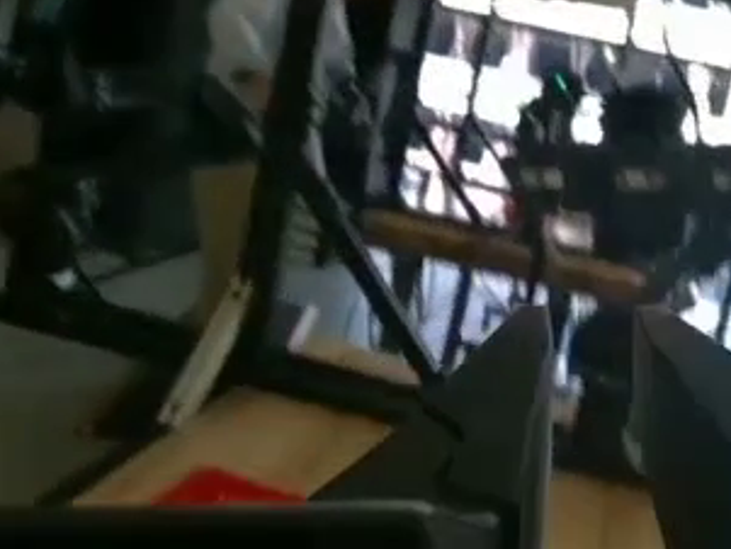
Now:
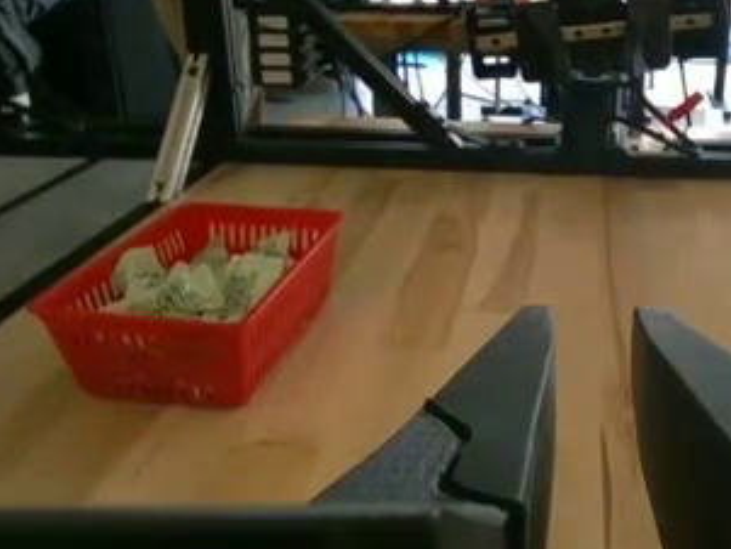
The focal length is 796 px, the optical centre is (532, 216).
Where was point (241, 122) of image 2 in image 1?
[265, 348]
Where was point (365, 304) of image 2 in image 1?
out of view
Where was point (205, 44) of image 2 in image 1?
[254, 271]
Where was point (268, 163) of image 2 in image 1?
[282, 394]
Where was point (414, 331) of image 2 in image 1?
out of view
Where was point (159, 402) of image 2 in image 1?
out of view
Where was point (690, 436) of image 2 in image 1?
on the gripper
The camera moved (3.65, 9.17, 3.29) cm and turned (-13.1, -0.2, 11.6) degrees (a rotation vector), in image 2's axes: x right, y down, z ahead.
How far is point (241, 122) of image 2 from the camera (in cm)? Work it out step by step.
Match in image 1: (265, 348)
Lens distortion: small
With the camera's turn undone = (265, 348) rotated by (13.1, 0.2, -11.6) degrees = (286, 216)
Disparity in y = 216 - 122 = 94 px
Pixels from centre = 216 - 216 = 0 px
Depth = (focal length * move down - pixels from centre * move ahead) / disparity = (796 * 9.17 - 0 * 3.29) / 94 = (7299.32 - 0) / 94 = 7299.32 / 94 = 77.7 cm
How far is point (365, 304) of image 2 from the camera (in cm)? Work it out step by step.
Match in image 1: out of view, so can't triangulate
Depth ≈ 50.7 cm
